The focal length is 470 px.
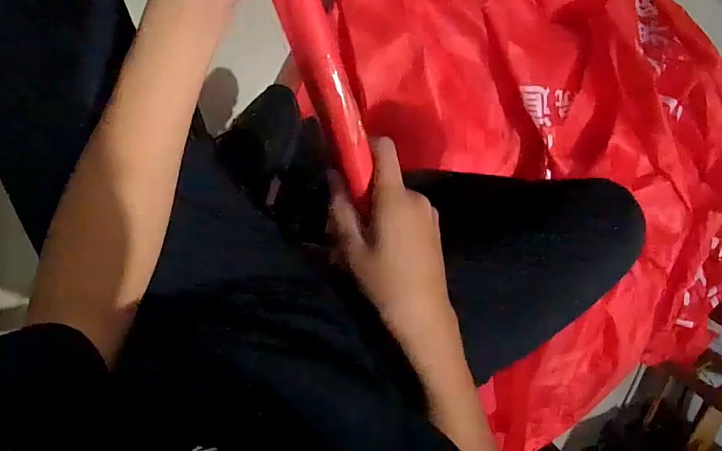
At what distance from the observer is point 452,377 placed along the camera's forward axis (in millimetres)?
344

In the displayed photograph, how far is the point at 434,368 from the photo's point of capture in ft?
1.104

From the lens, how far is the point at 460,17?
0.887 meters

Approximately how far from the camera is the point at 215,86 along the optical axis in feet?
2.677

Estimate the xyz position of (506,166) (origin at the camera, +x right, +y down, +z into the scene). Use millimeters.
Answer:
(347, -132, 1058)

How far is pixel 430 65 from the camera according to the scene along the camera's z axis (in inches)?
34.77

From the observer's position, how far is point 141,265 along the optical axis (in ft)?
0.943

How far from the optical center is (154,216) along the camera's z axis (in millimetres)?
284

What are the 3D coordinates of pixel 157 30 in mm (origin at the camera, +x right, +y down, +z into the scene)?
(-115, -116, 239)

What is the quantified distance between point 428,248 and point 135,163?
205 mm

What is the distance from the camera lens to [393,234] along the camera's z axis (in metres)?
0.317

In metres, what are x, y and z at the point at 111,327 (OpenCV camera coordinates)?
(-0.165, 0.072, 0.279)

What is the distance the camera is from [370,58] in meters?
0.840
